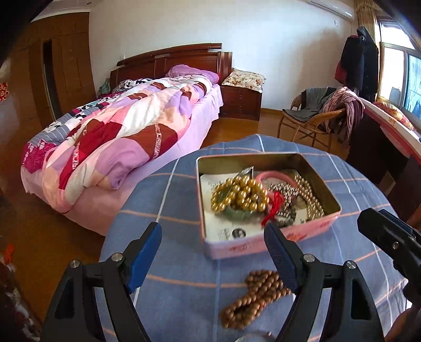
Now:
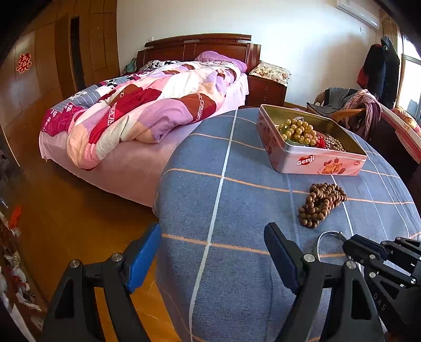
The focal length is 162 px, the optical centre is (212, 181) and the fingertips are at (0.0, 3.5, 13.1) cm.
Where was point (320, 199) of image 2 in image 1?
[246, 305]
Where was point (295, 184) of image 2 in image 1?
[227, 273]
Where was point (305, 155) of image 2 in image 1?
[238, 245]
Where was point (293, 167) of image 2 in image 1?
[225, 255]
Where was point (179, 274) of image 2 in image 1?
out of view
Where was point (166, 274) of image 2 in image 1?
out of view
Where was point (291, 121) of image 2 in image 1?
[232, 181]
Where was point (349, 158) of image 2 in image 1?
[311, 226]
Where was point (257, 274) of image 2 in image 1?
out of view
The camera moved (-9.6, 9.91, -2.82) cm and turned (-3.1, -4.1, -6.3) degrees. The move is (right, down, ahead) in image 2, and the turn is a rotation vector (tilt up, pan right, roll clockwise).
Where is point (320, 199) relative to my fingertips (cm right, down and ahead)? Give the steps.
Match in image 1: (246, 305)
Lens distortion: too large to triangulate
Estimated depth ≈ 15.9 cm
Right of the camera ≈ 12.8 cm
Down from the camera ≈ 2.1 cm
Offset = (right, down, depth) - fingertips = (12.8, 2.1, 15.9) - (0.0, 3.5, 13.1) = (12.8, -1.4, 2.8) cm
Between the fingers? no
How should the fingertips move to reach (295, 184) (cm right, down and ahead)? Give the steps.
Match in image 1: (227, 273)
Lens distortion: too large to triangulate
Estimated depth ≈ 20.3 cm
Right of the camera ≈ 11.4 cm
Down from the camera ≈ 0.3 cm
Offset = (right, down, depth) - fingertips = (11.4, 0.3, 20.3) - (0.0, 3.5, 13.1) = (11.4, -3.2, 7.2) cm
Between the fingers? no
